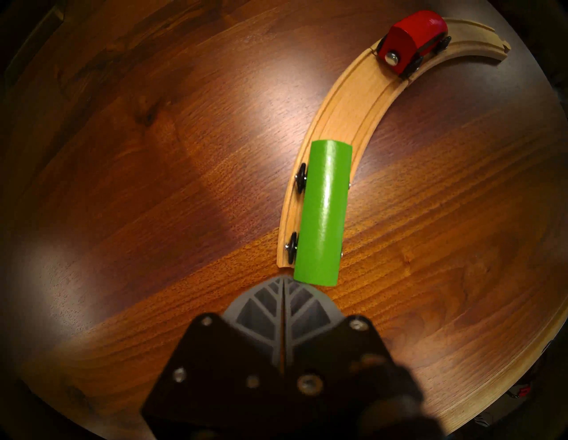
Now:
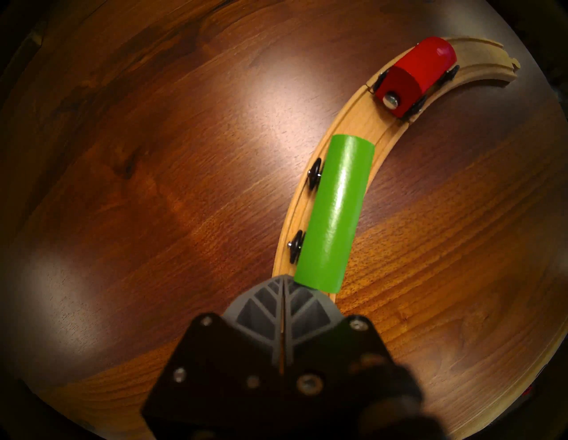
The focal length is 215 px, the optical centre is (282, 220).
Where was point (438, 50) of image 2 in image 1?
[432, 20]
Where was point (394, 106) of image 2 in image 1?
[395, 62]
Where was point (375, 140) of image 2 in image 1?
[377, 94]
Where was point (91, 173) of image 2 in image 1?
[113, 123]
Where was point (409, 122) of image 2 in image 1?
[409, 80]
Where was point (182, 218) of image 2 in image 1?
[198, 160]
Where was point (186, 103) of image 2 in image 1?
[208, 61]
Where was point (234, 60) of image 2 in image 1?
[253, 27]
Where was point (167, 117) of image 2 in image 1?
[190, 73]
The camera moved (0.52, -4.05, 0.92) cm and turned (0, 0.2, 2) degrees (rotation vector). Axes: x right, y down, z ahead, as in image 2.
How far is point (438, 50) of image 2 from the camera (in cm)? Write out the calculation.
In image 1: (432, 20)
Lens distortion: too large to triangulate
Depth ≈ 9.4 cm
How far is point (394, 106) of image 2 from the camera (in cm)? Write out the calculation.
In image 1: (395, 62)
Lens distortion: too large to triangulate
Depth ≈ 11.5 cm
